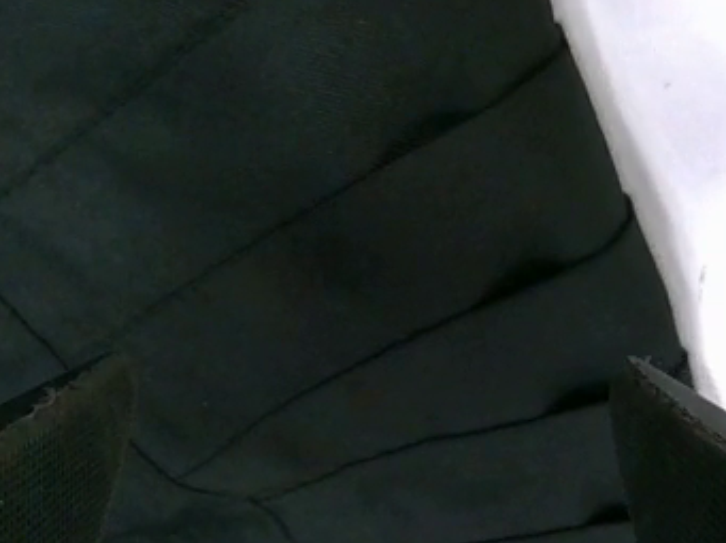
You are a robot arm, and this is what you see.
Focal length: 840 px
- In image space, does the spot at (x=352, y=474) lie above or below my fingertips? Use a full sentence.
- The spot at (x=352, y=474) appears below the fingertips in the photo.
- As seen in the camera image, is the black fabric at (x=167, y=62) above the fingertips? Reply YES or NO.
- YES.
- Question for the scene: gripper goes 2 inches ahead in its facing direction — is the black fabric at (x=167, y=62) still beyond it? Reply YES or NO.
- YES.
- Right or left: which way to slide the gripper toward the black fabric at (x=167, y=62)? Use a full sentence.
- The lateral correction needed for the black fabric at (x=167, y=62) is to the left.
